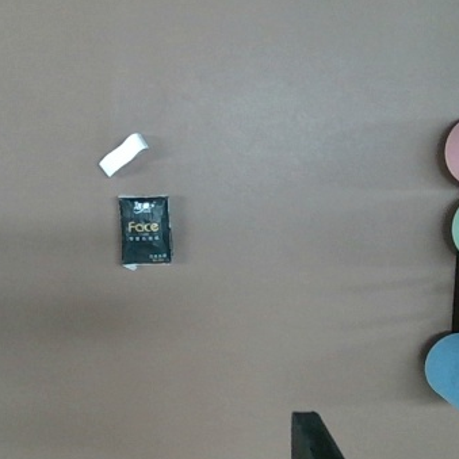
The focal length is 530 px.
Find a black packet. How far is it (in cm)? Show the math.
Pixel: (146, 230)
Endpoints: (144, 197), (147, 263)
Size in the image = √((147 − 144)² + (263 − 197)²) = 66 px
Real size ≈ 7.0 cm
Distance from the camera = focal length × real size ÷ size in the image = 530 × 7.0 ÷ 66 = 56.2 cm
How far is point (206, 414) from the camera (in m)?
0.604
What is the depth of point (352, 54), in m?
0.555
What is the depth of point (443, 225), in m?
0.573
